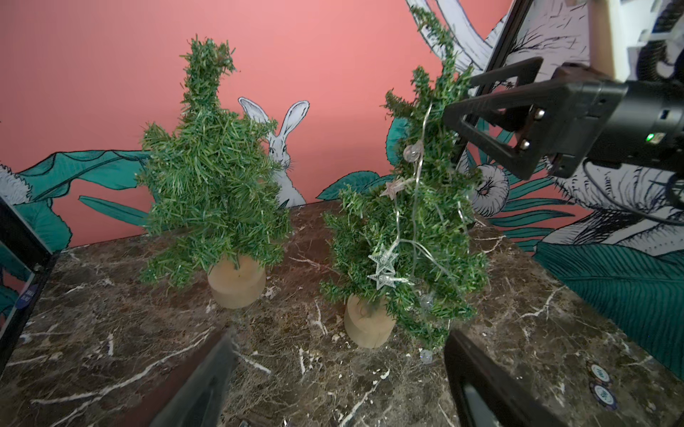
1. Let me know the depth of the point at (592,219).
59.6 cm
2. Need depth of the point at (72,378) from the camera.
36.0 cm
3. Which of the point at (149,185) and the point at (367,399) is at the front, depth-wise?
The point at (149,185)
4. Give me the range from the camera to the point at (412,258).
28.3 cm
